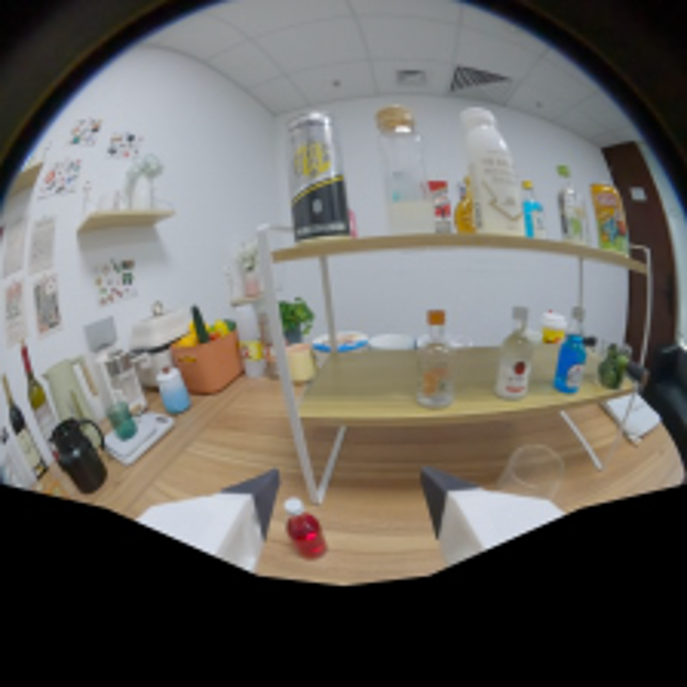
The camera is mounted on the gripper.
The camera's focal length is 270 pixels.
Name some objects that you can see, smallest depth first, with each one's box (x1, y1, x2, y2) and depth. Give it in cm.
- white bottle: [460, 107, 524, 236]; 18.2 cm
- clear glass cup: [497, 445, 564, 500]; 20.5 cm
- black and silver can: [288, 110, 350, 242]; 20.6 cm
- glass bottle: [377, 104, 436, 233]; 20.9 cm
- red liquid bottle: [285, 497, 328, 558]; 22.5 cm
- glass bottle: [497, 307, 534, 399]; 23.0 cm
- glass bottle: [417, 310, 454, 408]; 24.4 cm
- glass bottle: [521, 181, 546, 239]; 26.4 cm
- glass bottle: [454, 175, 475, 233]; 29.6 cm
- two-tier shelf rack: [258, 224, 653, 503]; 32.2 cm
- blue bottle: [156, 368, 190, 414]; 57.9 cm
- orange basket: [172, 331, 242, 396]; 66.2 cm
- white bottle: [236, 304, 267, 377]; 73.4 cm
- green potted plant: [279, 297, 316, 344]; 147.0 cm

